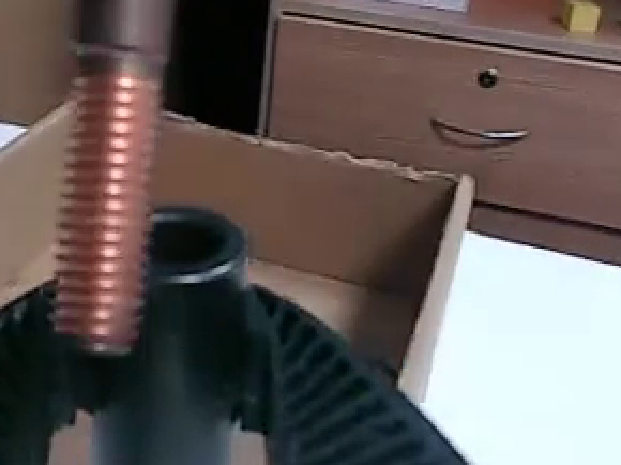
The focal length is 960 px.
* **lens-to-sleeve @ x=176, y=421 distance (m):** 0.12
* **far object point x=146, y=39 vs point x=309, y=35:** point x=309, y=35
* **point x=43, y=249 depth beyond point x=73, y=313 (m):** 0.25
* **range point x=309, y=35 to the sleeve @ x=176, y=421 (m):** 1.03
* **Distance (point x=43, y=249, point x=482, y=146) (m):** 0.84
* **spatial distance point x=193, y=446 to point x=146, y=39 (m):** 0.06
